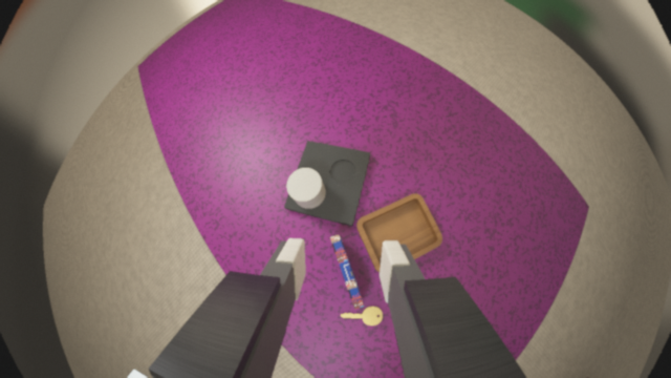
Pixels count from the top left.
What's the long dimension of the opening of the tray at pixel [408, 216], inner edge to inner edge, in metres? 0.081 m
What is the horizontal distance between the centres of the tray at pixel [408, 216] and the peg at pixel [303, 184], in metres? 0.130 m
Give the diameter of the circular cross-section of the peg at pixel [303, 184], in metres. 0.043 m
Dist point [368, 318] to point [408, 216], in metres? 0.141 m
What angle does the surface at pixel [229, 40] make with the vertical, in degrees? 90 degrees
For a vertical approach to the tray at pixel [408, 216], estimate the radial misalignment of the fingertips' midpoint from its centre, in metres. 0.071 m
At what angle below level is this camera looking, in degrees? 70 degrees
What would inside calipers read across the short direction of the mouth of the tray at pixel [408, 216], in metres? 0.063 m
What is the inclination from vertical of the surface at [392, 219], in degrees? 90 degrees
